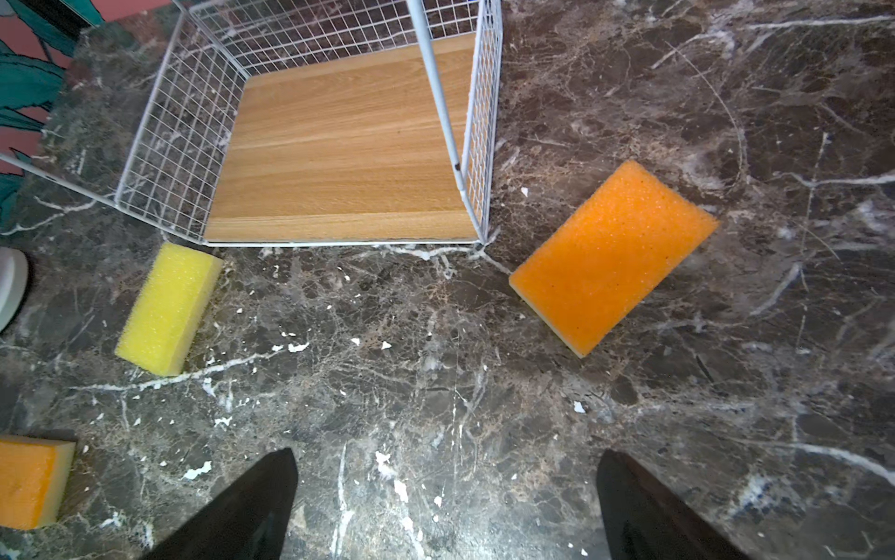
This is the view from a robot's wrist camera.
Should a helper move the yellow sponge seen at (167, 311) left or right, as seen here, to put it in line with the gripper?
=> right
Toward the marble: must the yellow sponge seen at (167, 311) shift left or right in the frame?
=> right
Are the jaws located left of the orange sponge seen at (612, 257) in this frame?
=> yes
